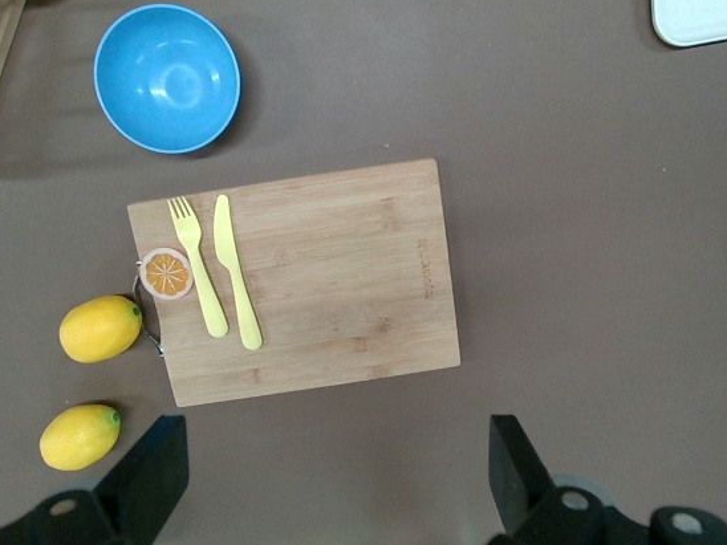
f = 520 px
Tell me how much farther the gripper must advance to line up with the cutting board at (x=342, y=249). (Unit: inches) 15.5 inches
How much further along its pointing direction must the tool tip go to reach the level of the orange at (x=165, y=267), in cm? 38.4 centimeters
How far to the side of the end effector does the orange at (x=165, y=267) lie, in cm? left 21.1 centimeters
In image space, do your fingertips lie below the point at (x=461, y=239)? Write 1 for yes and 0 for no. 1
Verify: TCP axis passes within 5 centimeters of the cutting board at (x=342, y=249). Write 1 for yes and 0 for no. 1
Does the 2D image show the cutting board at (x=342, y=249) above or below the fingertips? above
